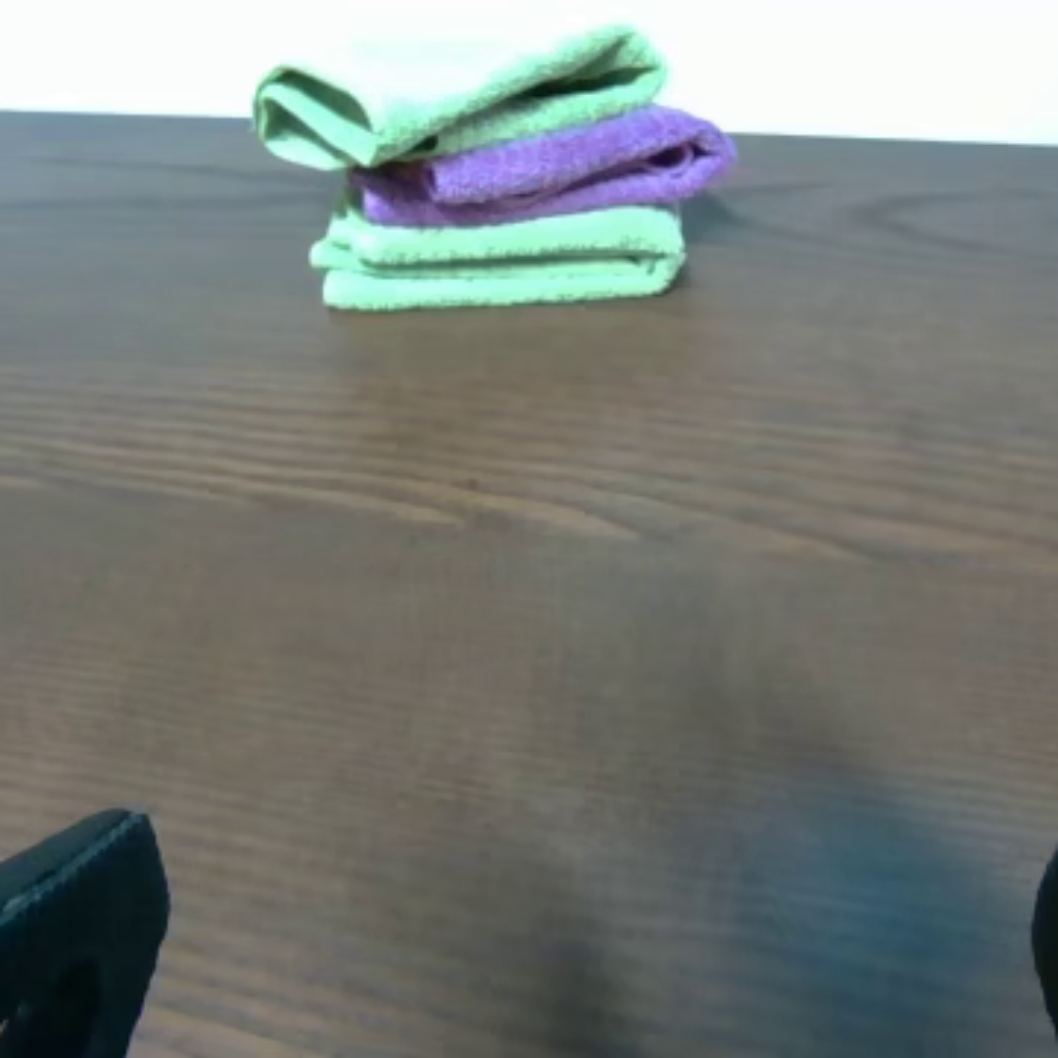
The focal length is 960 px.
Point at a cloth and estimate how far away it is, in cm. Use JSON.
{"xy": [398, 98], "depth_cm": 35.3}
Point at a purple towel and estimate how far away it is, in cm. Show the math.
Pixel: (639, 160)
Edge pixels: (372, 218), (727, 139)
Size in pixels = √((727 - 372)² + (218 - 139)²) = 364 px
Real size ≈ 15.8 cm
Distance = focal length × real size / size in pixels = 960 × 15.8 / 364 = 41.7 cm
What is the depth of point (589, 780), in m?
0.26
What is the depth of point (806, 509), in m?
0.33
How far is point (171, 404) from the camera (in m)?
0.39
